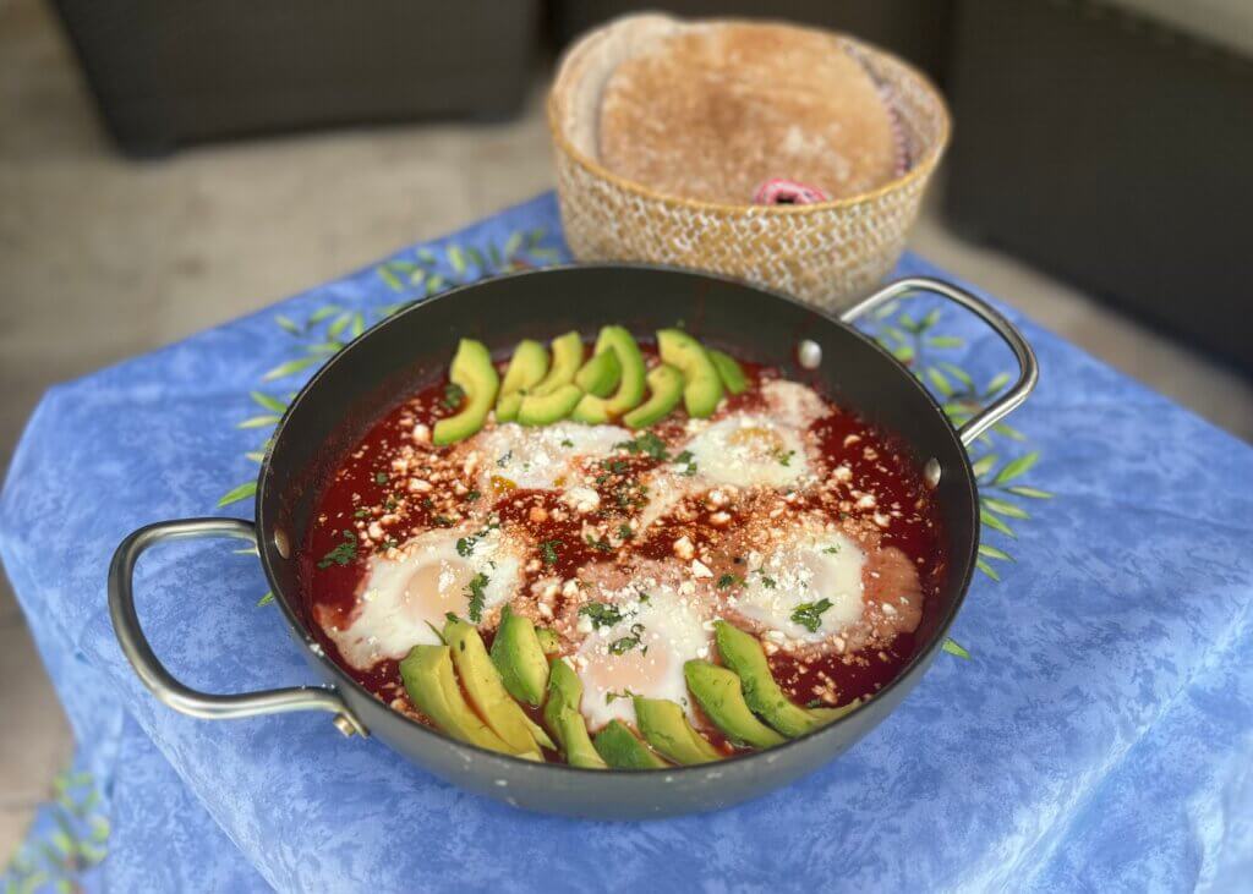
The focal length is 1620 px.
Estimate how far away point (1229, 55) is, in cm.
114.5
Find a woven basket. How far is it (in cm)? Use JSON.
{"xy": [737, 232], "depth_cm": 80.7}
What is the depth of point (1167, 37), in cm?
117.7
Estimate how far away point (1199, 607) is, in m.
0.723
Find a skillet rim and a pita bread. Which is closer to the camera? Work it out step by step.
Skillet rim: pixel (565, 768), depth ≈ 58.9 cm
Pita bread: pixel (745, 113), depth ≈ 90.1 cm
Depths: 58.9 < 90.1
Closer to the camera: skillet rim
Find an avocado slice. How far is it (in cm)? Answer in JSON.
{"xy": [491, 691], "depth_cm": 65.2}
